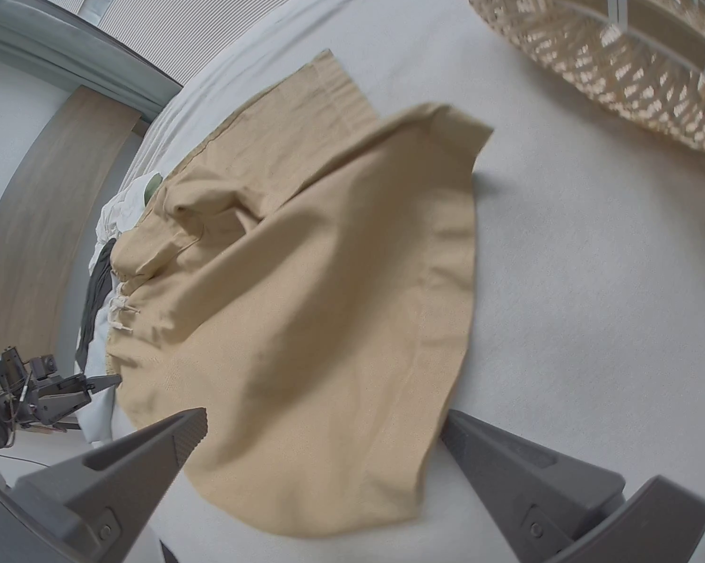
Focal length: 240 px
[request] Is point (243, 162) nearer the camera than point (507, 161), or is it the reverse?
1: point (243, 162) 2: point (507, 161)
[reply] 2
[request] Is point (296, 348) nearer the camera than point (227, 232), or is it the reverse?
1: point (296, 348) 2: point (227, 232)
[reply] 1
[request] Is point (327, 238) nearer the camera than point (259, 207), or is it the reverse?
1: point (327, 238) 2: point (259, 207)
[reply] 1
